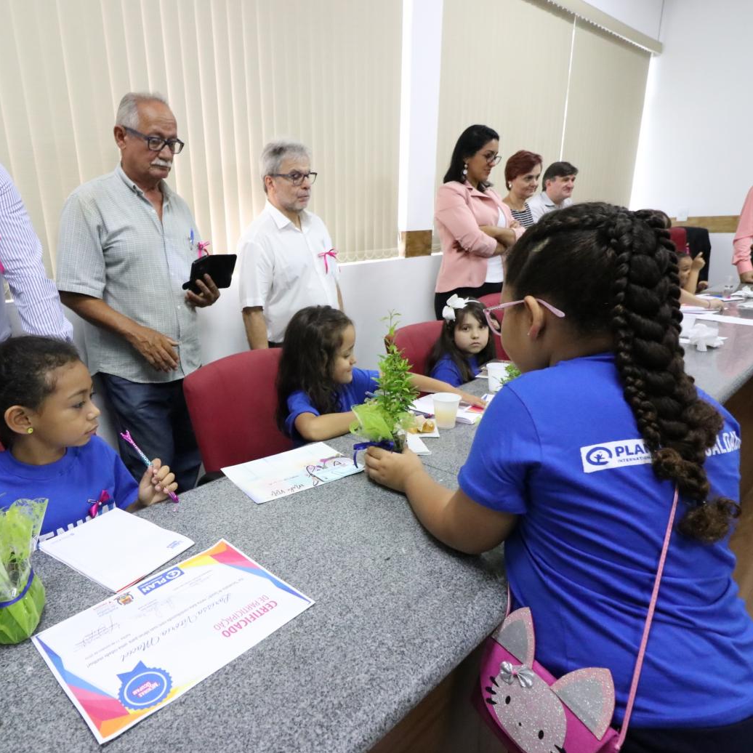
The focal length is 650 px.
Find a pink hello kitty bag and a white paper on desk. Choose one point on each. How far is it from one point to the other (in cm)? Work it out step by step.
Pink hello kitty bag: pixel (553, 703), depth ≈ 70.8 cm
White paper on desk: pixel (164, 637), depth ≈ 71.4 cm
Difference across the image ≈ 42.8 cm
Depth difference = 71.4 − 70.8 = 0.6 cm
Total distance = √(difference across the image² + depth difference²) = √(42.8² + 0.6²) = 42.8 cm
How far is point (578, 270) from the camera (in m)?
0.750
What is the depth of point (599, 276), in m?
0.739
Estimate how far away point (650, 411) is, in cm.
71.6
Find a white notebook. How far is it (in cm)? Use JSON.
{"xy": [117, 548], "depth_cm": 88.9}
